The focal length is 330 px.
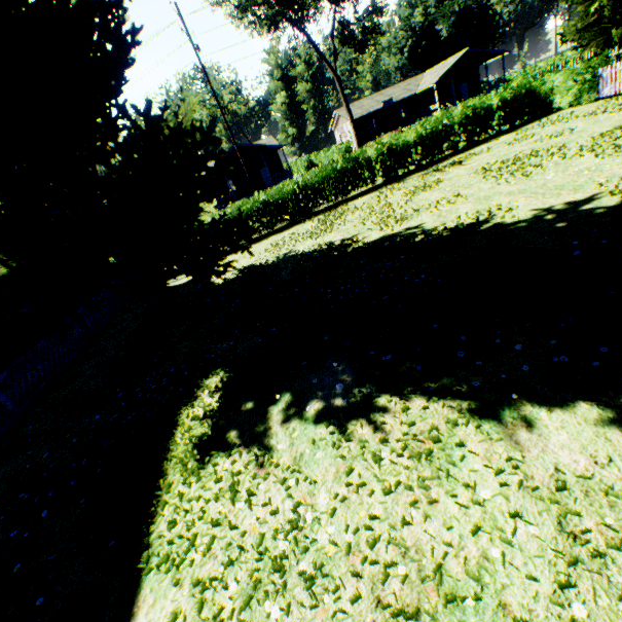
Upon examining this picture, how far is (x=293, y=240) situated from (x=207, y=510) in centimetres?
1200

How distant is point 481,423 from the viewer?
11.5ft

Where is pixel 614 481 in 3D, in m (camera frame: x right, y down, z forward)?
(2.40, 1.35, 2.64)

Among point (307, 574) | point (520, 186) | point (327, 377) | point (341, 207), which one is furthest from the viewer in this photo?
point (341, 207)

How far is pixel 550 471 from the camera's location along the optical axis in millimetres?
2865

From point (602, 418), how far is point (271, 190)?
16.8 meters

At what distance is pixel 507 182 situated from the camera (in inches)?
408

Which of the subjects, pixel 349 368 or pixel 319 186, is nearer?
pixel 349 368

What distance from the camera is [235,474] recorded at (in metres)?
4.03

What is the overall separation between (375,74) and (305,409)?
278 ft

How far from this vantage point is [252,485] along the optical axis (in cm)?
383

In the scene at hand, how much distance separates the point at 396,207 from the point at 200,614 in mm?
12520

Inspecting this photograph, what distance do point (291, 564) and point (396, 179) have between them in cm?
1866

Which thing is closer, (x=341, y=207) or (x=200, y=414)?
(x=200, y=414)

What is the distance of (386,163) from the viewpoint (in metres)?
18.4

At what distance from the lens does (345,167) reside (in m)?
17.7

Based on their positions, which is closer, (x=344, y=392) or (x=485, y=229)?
(x=344, y=392)

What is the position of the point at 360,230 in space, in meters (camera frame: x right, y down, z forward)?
(1.75, -2.87, 11.79)

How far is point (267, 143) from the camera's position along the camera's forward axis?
150 feet

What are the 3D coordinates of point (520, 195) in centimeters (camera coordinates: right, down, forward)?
(564, -310, 896)

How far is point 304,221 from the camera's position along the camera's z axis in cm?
1733

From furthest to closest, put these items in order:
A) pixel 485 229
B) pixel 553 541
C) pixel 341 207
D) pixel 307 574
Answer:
pixel 341 207 > pixel 485 229 > pixel 307 574 > pixel 553 541

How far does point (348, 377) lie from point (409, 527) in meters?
2.27
